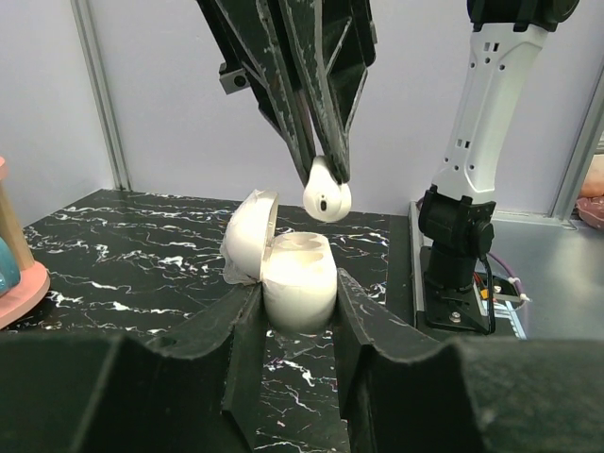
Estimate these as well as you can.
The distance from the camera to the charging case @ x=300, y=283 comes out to 109 mm.
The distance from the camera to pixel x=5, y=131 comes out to 669 mm.
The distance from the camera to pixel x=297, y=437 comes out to 340 mm.
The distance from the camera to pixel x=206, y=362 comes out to 61 mm.
